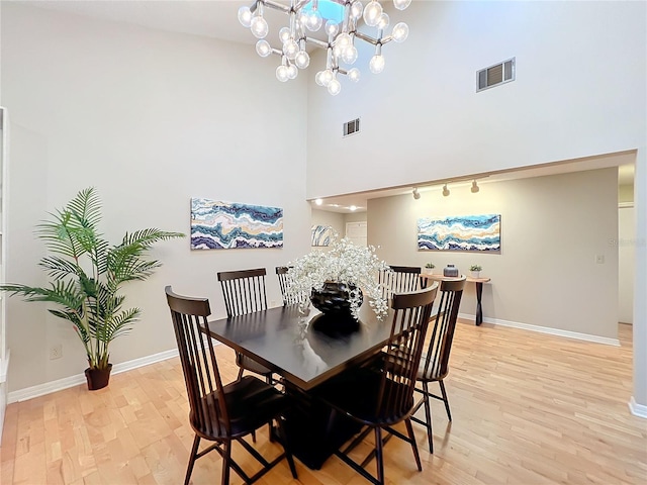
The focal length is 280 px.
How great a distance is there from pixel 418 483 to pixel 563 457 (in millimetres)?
1002

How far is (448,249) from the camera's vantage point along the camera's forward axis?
511cm

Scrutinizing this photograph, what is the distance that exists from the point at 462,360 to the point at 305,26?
3.54 m

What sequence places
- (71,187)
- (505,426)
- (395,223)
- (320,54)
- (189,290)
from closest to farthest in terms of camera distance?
1. (505,426)
2. (71,187)
3. (189,290)
4. (320,54)
5. (395,223)

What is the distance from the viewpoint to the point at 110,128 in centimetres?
283

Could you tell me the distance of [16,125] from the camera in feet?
7.78

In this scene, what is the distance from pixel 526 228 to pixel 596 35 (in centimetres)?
265

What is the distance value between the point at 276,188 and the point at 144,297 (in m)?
2.24

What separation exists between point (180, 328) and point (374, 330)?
3.71ft

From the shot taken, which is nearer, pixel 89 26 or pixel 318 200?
pixel 89 26

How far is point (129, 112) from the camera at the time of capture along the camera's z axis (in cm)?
294

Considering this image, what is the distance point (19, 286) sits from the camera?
2.17m

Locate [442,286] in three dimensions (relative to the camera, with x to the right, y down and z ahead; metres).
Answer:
(0.76, 0.28, 1.77)

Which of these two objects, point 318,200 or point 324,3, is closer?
point 324,3

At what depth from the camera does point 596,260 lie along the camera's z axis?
3.81 m

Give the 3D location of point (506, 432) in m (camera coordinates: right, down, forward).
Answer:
(1.30, 1.35, 1.96)

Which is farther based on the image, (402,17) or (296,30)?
(402,17)

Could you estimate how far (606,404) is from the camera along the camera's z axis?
231 cm

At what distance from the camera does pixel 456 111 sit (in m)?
3.14

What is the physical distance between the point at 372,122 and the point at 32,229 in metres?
3.85

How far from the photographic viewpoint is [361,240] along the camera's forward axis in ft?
27.3

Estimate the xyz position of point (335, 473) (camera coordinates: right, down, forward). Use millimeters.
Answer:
(68, 1356, 1627)

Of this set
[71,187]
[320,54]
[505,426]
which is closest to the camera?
[505,426]
